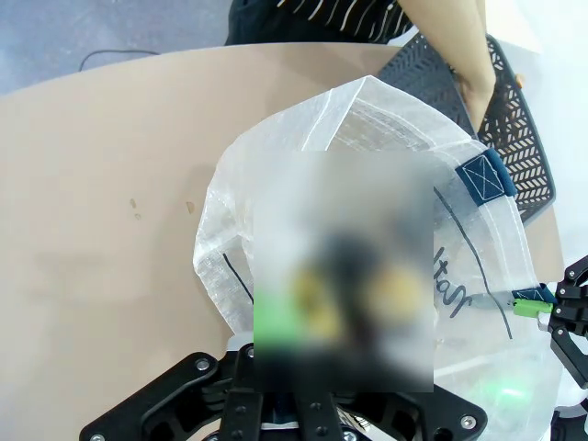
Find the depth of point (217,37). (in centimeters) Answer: It's roughly 134.5 centimeters from the lens.
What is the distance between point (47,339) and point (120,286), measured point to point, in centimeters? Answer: Looks like 10.1 centimeters.
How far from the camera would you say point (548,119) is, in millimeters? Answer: The camera is 1052 millimeters from point (548,119).
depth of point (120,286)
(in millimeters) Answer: That's 295 millimeters.
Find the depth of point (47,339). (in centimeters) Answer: It's about 25.3 centimeters away.
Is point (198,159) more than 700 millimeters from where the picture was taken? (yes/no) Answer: no
